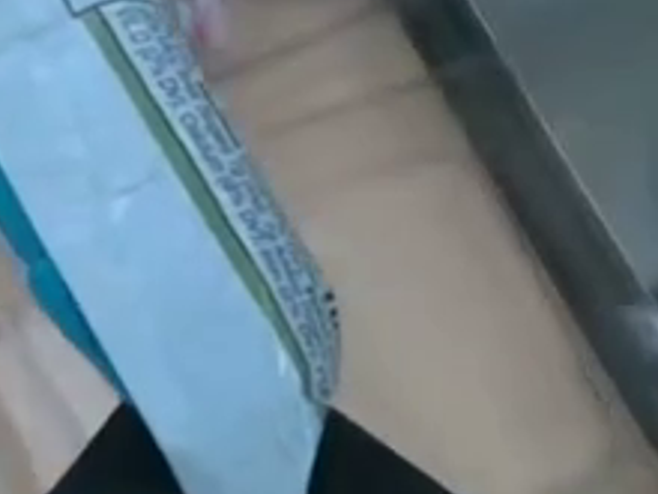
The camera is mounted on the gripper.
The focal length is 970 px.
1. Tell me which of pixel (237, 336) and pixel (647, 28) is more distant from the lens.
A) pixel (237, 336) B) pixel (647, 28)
B) pixel (647, 28)
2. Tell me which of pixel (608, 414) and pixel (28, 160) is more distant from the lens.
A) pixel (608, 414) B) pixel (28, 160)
A) pixel (608, 414)
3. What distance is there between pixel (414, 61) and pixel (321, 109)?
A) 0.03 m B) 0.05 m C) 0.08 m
B) 0.05 m
